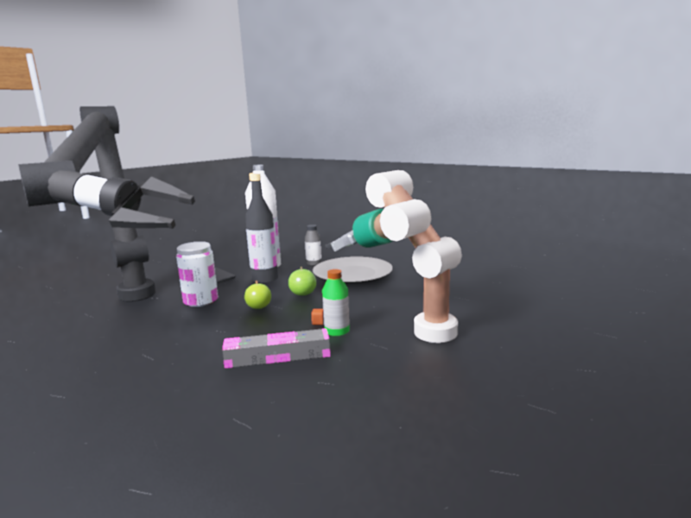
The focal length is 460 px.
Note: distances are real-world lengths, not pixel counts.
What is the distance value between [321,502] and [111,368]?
20.96 inches

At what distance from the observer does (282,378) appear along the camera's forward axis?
81.7 cm

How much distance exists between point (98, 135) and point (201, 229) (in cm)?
98.3

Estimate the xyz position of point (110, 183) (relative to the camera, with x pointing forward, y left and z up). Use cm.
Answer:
(74.3, 37.7, 12.1)

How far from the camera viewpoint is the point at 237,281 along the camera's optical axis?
1.328 metres

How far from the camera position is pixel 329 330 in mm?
974

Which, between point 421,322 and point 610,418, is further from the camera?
point 421,322

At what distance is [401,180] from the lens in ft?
3.071

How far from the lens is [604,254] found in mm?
1448

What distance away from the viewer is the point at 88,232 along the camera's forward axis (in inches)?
80.35

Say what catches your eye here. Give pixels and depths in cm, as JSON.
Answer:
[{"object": "box", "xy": [275, 348], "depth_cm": 86.4}, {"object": "plate", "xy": [354, 268], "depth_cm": 138.8}, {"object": "bottle", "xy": [313, 245], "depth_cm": 143.8}, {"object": "jar", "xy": [197, 274], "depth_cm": 112.9}]

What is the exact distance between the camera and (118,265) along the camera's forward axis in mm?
1183

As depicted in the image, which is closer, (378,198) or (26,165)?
(26,165)

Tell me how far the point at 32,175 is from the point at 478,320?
88.2cm

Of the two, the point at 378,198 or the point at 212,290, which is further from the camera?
the point at 212,290

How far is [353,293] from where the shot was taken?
1.201 metres

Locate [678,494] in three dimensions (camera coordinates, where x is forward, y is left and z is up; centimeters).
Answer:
(54.0, -38.7, -27.4)

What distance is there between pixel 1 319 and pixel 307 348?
2.644ft
